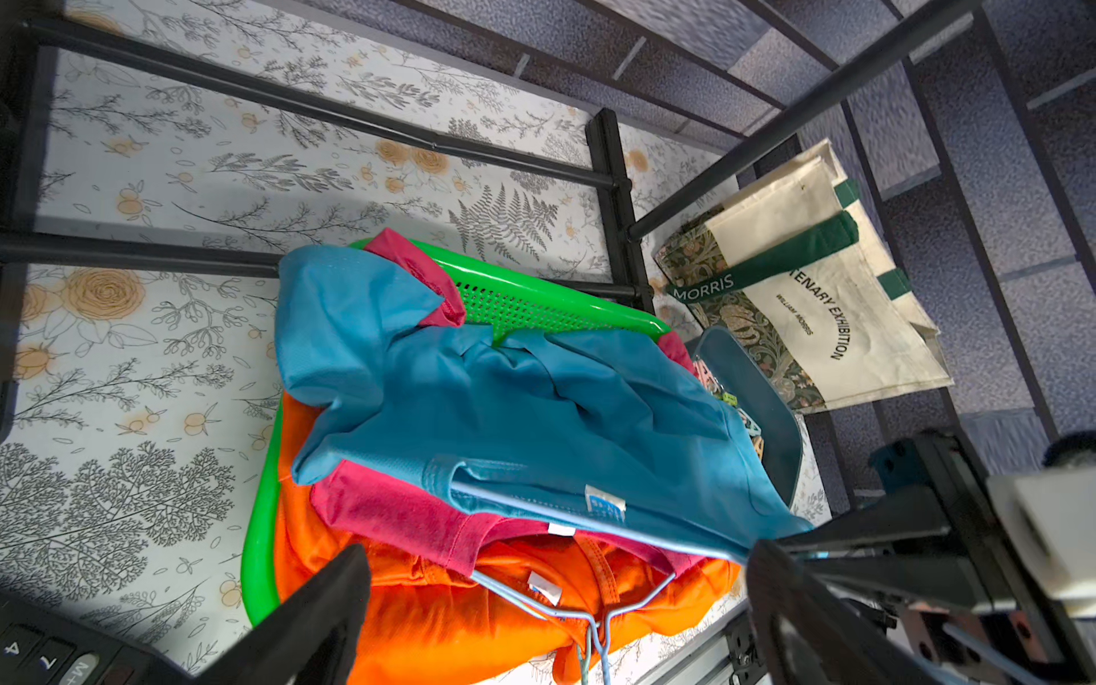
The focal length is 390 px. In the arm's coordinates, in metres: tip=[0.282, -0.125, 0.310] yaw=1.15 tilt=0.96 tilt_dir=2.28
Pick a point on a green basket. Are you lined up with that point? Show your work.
Green basket: pixel (511, 301)
Spot straight below the gripper: (395, 518)
Error right in the image ≈ 0.080 m
Error up in the image ≈ 0.174 m
Image right, in the arm's axes = (cos(yaw), sin(yaw)) = (cos(1.15), sin(1.15)) = (0.408, 0.913)
Image up, in the arm's axes = (-sin(yaw), cos(yaw)) = (-0.913, 0.408)
Move = error right * image right + error up * image up = 0.080 * (0.408, 0.913) + 0.174 * (-0.913, 0.408) = (-0.126, 0.144) m
New position = tip + move = (0.282, -0.125) + (-0.126, 0.144) = (0.156, 0.019) m
Distance to move = sqrt((-0.126)^2 + 0.144^2) = 0.191 m
Lined up (within 0.02 m)? 0.191 >= 0.02, so no
